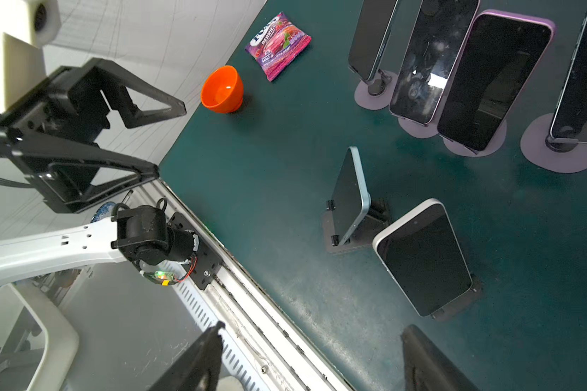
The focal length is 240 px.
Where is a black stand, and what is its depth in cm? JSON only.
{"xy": [364, 236], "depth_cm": 39.0}
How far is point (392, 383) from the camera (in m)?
0.32
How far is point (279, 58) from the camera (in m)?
0.57
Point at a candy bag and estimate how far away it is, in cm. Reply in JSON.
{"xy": [274, 47], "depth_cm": 57.9}
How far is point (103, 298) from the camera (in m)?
0.60
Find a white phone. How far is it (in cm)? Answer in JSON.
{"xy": [416, 247], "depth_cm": 22.8}
